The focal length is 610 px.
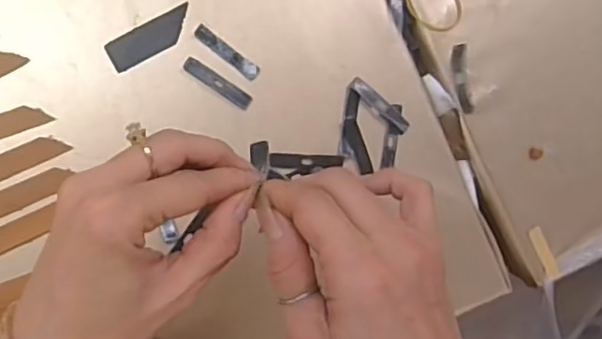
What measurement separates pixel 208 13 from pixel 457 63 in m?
0.19

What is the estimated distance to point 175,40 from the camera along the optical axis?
418 mm

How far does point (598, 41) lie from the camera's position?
505 mm

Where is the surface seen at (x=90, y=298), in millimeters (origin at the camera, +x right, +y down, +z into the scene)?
(-83, 50, 235)

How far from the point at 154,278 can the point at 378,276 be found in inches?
3.51

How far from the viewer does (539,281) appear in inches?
19.03

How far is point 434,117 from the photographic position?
468mm

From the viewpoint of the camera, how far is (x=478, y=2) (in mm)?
474

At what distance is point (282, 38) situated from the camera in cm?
44.0

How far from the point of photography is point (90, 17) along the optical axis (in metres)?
0.40

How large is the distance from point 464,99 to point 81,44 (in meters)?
0.28

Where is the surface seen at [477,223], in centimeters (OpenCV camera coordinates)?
(12.5, 3.7, 47.4)

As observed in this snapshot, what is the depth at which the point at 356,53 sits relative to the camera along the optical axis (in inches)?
17.79

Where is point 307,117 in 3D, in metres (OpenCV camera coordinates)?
(0.003, -0.038, 0.443)

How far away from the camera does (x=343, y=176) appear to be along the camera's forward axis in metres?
0.28
